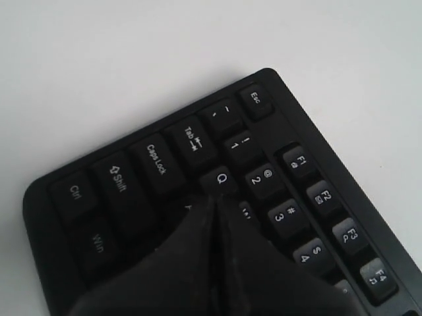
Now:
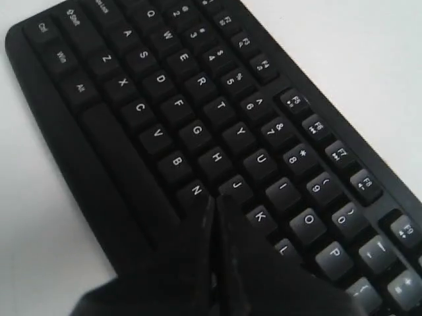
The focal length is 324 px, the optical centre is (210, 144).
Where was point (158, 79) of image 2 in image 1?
hidden
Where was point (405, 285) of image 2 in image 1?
out of view
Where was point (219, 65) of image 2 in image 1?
[315, 273]
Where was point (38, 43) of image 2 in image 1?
[68, 218]
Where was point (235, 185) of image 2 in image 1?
out of view
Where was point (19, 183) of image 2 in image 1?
out of view
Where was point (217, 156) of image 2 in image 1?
out of view
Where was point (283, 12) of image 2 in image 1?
[382, 159]
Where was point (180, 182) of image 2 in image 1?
out of view
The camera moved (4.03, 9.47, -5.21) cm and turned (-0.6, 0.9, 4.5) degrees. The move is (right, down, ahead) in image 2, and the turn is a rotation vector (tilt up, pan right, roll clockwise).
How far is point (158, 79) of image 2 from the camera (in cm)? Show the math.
Same point in image 1: hidden, so can't triangulate
Estimated depth ≈ 18.6 cm
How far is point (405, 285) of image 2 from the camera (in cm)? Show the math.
Same point in image 1: out of view, so can't triangulate
Estimated depth ≈ 15.0 cm
